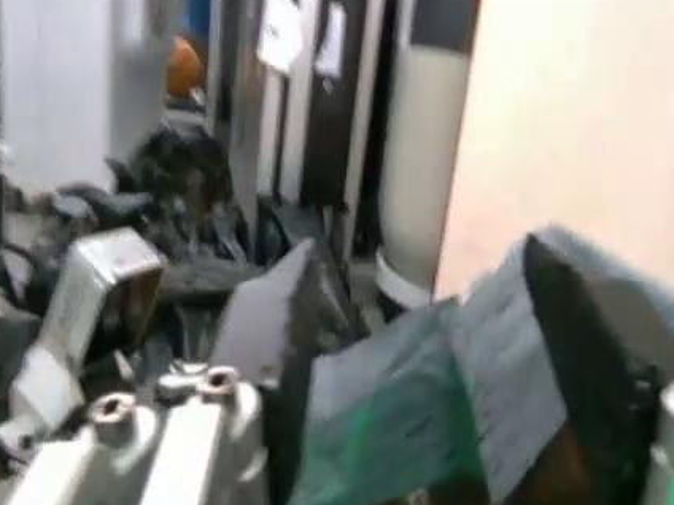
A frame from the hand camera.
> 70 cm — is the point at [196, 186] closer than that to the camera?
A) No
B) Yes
A) No
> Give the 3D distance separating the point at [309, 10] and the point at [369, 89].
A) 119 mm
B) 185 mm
B) 185 mm
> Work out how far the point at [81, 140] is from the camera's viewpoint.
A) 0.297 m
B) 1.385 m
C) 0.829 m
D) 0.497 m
B) 1.385 m
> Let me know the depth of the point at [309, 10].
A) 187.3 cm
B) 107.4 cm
B) 107.4 cm
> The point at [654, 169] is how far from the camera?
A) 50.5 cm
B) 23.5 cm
A) 50.5 cm
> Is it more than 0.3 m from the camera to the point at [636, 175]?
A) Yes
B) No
A) Yes
